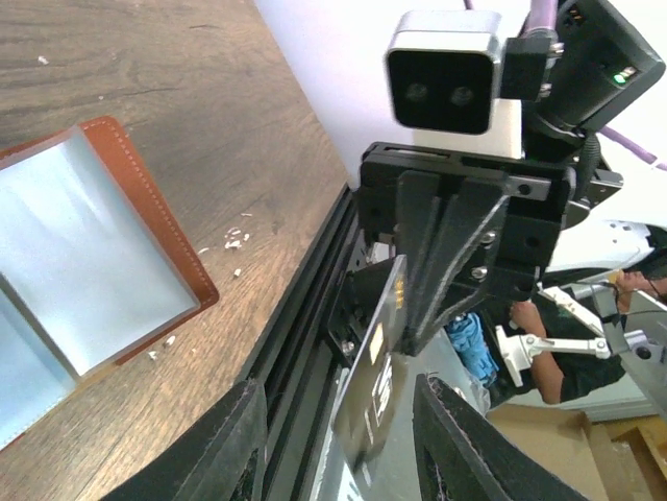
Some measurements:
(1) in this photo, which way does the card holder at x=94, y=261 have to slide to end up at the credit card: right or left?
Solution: right
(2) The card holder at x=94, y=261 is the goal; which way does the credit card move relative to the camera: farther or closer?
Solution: farther
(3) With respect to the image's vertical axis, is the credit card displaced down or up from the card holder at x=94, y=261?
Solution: down
